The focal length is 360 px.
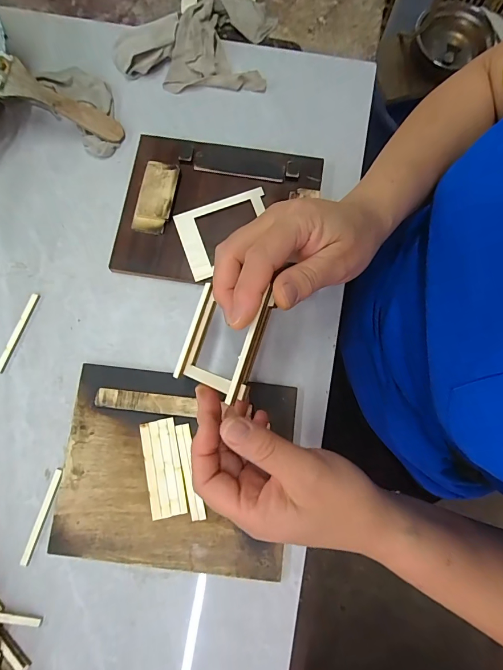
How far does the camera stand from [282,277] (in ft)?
0.716

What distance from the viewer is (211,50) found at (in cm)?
38.3

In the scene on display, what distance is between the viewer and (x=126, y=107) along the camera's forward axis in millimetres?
384

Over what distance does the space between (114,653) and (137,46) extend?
1.858 feet

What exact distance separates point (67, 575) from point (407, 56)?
1.109 meters

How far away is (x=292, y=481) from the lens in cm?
20.5

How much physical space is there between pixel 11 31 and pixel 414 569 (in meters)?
0.632

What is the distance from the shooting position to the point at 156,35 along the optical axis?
375 mm

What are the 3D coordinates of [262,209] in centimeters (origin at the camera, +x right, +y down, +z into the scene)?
(1.0, -12.5, 35.6)

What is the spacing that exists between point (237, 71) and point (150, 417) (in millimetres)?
375

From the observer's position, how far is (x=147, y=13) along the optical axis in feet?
1.402

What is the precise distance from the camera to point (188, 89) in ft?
1.260

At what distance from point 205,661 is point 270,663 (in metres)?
0.052

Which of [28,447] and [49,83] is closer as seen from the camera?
[28,447]

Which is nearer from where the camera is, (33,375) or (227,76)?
(33,375)

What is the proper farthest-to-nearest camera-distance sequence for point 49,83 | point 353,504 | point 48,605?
point 49,83 → point 48,605 → point 353,504

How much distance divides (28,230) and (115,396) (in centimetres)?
19.3

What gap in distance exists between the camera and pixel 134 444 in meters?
0.315

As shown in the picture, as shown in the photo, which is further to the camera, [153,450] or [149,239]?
[149,239]

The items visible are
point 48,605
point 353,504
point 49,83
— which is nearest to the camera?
point 353,504

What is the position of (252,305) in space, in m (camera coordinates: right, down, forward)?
(0.001, -0.018, 0.221)

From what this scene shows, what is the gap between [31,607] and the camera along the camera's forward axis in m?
0.296

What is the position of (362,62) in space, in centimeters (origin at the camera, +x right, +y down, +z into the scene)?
(12.3, -30.2, 39.6)
